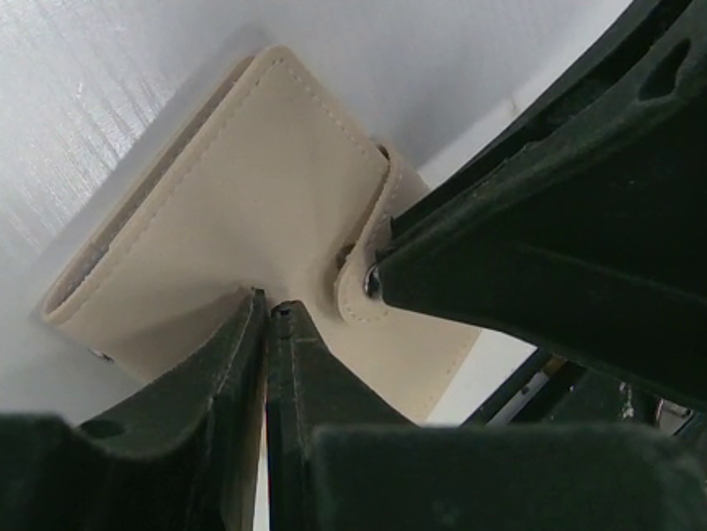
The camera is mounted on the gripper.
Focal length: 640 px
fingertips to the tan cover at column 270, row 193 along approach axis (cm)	2.0
